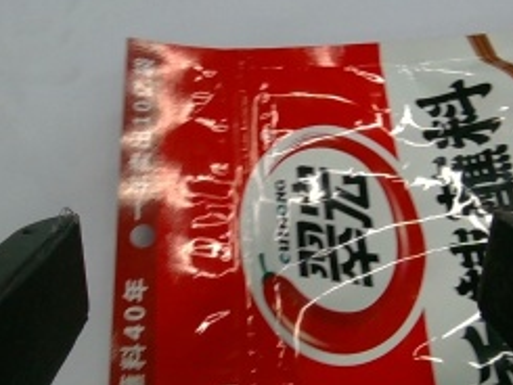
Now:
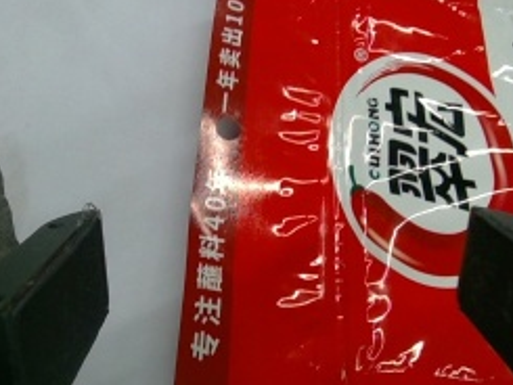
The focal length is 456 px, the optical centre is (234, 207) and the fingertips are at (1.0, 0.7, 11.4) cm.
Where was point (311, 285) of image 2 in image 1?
[227, 379]
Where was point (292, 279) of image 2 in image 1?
[209, 375]
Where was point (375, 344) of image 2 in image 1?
out of view
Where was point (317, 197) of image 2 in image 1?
[229, 290]
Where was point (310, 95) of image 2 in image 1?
[219, 186]
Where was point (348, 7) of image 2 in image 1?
[254, 86]
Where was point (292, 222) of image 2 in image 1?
[207, 318]
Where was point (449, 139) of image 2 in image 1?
[354, 212]
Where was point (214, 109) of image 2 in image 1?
[128, 217]
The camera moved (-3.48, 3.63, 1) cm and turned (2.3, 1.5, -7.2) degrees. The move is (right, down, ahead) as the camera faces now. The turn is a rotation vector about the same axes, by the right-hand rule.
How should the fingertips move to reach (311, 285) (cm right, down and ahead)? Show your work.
Match in image 1: (227, 379)
Lens distortion: small
With the camera's turn undone = (227, 379) rotated by (-2.3, -1.5, 7.2) degrees = (192, 397)
Disparity in x = 192 - 311 = -119 px
Pixels from centre = 192 - 234 = -42 px
Depth = (focal length * move right - pixels from centre * move ahead) / disparity = (456 * (-3.48) - (-42) * 1) / (-119) = (-1586.88 - (-42)) / (-119) = -1544.88 / (-119) = 13.0 cm
Right of the camera = (x - centre x) * depth / focal length = (311 - 234) * 13.0 / 456 = 2.2 cm
Down from the camera = (y - centre y) * depth / focal length = (285 - 207) * 13.0 / 456 = 2.2 cm
From the fingertips = (right, down, depth) - fingertips = (2.2, 2.2, 13.0) - (1.0, 0.7, 11.4) = (1.2, 1.5, 1.6) cm
If I closed now, would that point be between the fingertips? no
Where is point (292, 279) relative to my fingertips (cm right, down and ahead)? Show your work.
Match in image 1: (209, 375)
Lens distortion: small
With the camera's turn undone = (209, 375) rotated by (-2.3, -1.5, 7.2) degrees = (174, 391)
Disparity in x = 174 - 292 = -118 px
Pixels from centre = 174 - 234 = -60 px
Depth = (focal length * move right - pixels from centre * move ahead) / disparity = (456 * (-3.48) - (-60) * 1) / (-118) = (-1586.88 - (-60)) / (-118) = -1526.88 / (-118) = 12.9 cm
Right of the camera = (x - centre x) * depth / focal length = (292 - 234) * 12.9 / 456 = 1.6 cm
Down from the camera = (y - centre y) * depth / focal length = (279 - 207) * 12.9 / 456 = 2.0 cm
From the fingertips = (right, down, depth) - fingertips = (1.6, 2.0, 12.9) - (1.0, 0.7, 11.4) = (0.6, 1.3, 1.5) cm
If I closed now, would that point be between the fingertips? maybe
